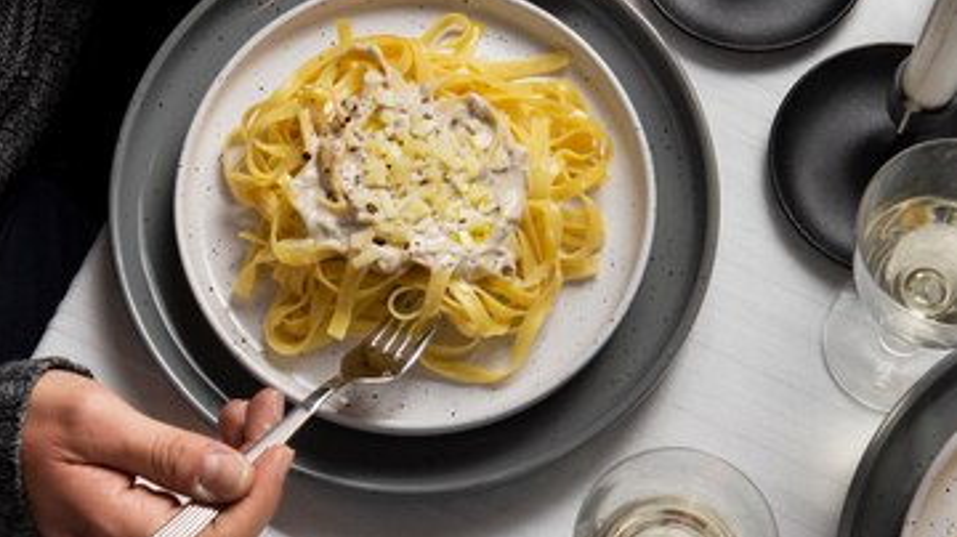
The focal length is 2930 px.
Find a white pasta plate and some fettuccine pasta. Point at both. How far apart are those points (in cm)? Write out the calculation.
White pasta plate: pixel (503, 41), depth ≈ 142.9 cm
Fettuccine pasta: pixel (418, 195), depth ≈ 135.4 cm
Gap across the image ≈ 8.8 cm
Depth gap = 142.9 − 135.4 = 7.5 cm
Total distance = √(gap across the image² + depth gap²) = √(8.8² + 7.5²) = 11.6 cm
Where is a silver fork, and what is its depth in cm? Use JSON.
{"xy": [352, 370], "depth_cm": 135.3}
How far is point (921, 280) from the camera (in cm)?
137.2
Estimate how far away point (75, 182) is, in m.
1.625
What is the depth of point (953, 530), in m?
1.334
